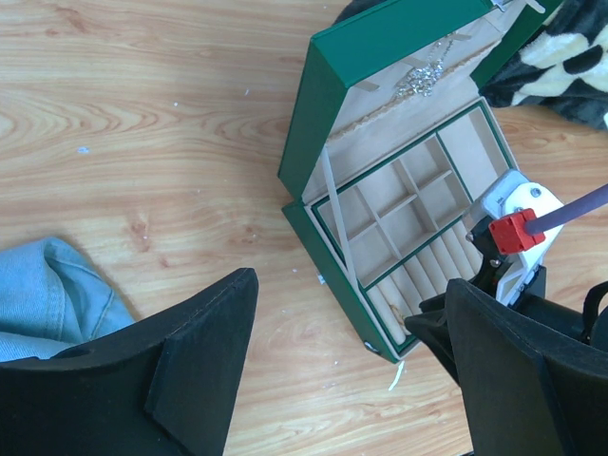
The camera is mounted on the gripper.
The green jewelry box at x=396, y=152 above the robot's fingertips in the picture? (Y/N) Y
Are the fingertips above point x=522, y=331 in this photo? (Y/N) Y
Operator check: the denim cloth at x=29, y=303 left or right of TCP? Left
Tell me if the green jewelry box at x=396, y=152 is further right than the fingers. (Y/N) Y
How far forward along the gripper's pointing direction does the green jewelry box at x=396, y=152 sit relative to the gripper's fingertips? 21.9 centimetres
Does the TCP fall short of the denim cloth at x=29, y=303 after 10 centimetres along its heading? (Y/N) N
